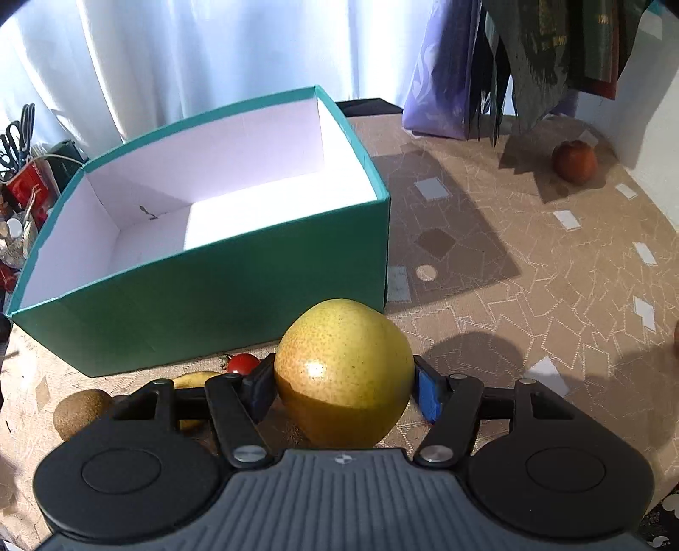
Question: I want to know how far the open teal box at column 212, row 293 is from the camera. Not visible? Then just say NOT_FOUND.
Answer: About 17.2 centimeters.

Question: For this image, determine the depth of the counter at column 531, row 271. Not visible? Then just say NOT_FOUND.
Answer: About 25.6 centimeters.

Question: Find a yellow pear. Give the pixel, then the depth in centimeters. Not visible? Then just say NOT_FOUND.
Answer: column 344, row 373, 10.1 centimeters

